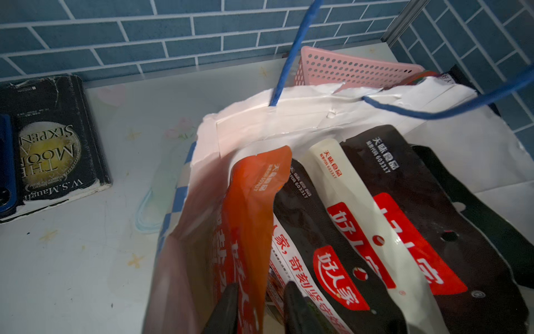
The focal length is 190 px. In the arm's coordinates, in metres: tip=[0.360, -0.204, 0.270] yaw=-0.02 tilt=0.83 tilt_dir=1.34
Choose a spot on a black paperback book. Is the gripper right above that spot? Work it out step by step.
Black paperback book: pixel (60, 164)
Where the gripper would land: (261, 284)
Gap right in the image: about -0.279 m
Gap up in the image: about 0.137 m
Image right, in the arm's axes = (cos(yaw), sin(yaw)) = (cos(-0.02), sin(-0.02)) = (1.000, -0.020)
Image up, in the arm's axes = (-sin(yaw), cos(yaw)) = (0.020, 1.000)
Move = gap right * image right + gap up * image up = -0.279 * (1.000, -0.020) + 0.137 * (0.020, 1.000) = (-0.276, 0.143) m
Target = tip + move = (0.360, -0.204) + (-0.276, 0.143) = (0.084, -0.061) m
Length of the move = sqrt((-0.276)^2 + 0.143^2) = 0.311 m
Lined up (within 0.02 m)? 0.311 >= 0.02, so no
